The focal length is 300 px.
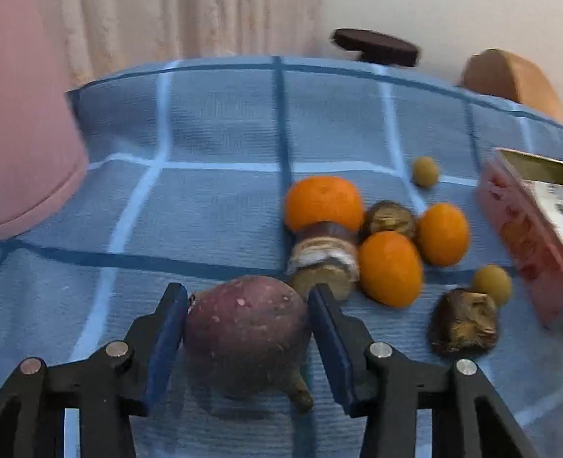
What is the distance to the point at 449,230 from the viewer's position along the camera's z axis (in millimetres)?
169

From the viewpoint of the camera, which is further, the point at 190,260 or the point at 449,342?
the point at 190,260

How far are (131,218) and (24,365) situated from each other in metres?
0.14

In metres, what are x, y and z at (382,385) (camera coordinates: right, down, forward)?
(0.027, 0.040, 0.068)

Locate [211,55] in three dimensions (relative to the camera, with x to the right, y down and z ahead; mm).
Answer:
(-282, -733, 1113)

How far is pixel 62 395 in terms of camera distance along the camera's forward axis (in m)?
0.06

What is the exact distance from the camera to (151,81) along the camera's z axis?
242 mm

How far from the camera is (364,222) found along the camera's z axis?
183mm

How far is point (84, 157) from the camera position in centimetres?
22.6

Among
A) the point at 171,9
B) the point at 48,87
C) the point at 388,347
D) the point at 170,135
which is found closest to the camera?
the point at 388,347

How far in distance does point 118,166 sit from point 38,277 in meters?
0.12

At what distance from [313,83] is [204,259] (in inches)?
7.57

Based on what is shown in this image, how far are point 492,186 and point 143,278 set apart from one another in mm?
267

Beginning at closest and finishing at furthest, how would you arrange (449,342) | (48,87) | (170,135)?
(449,342) < (48,87) < (170,135)

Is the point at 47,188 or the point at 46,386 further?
the point at 47,188

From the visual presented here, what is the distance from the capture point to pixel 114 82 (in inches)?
9.52

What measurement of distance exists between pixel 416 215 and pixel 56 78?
0.31 metres

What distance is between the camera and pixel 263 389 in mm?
102

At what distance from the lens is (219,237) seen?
18.7cm

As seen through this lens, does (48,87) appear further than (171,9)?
No

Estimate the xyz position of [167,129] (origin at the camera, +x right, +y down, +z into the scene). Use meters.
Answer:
(-0.101, -0.089, 0.249)

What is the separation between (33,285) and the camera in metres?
0.14

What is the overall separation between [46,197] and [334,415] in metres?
0.24
